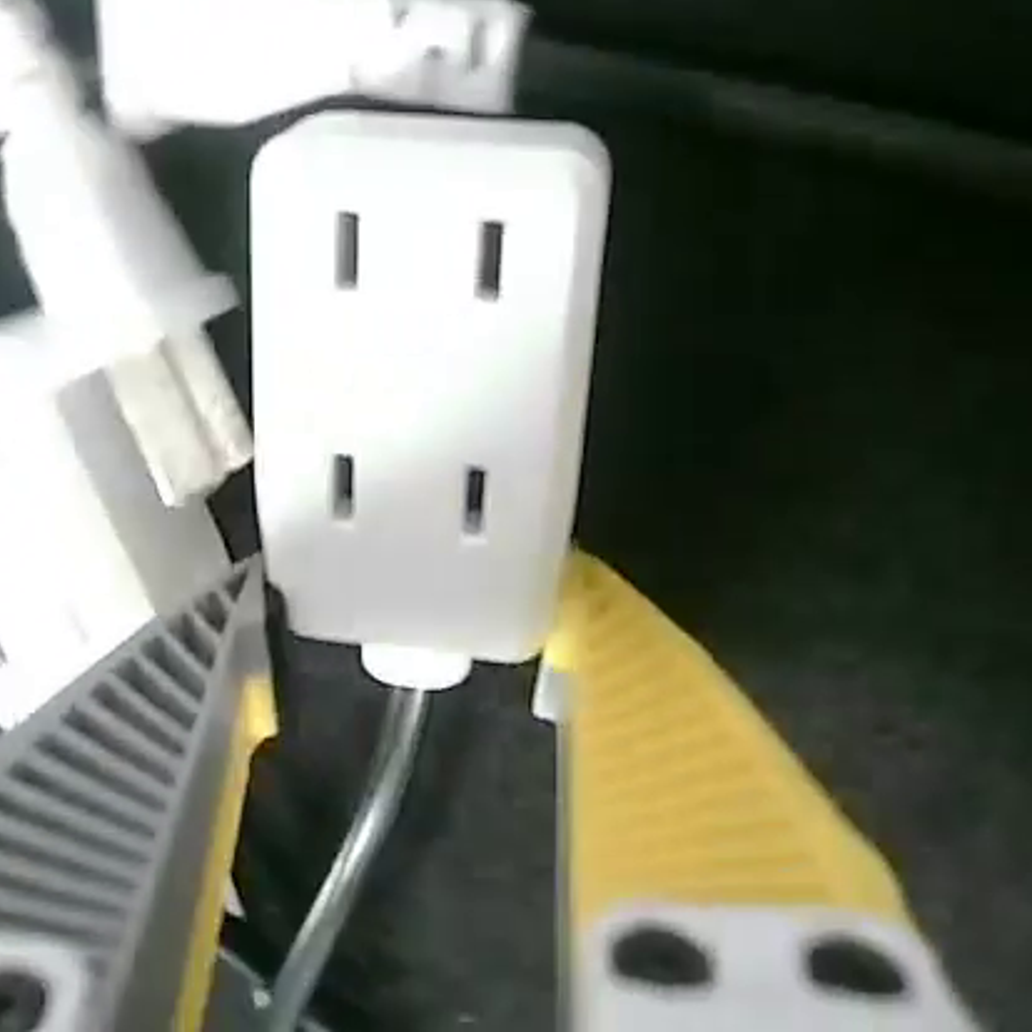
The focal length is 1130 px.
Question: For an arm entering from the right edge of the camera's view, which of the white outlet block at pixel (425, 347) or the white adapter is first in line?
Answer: the white outlet block

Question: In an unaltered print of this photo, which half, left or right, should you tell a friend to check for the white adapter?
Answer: left

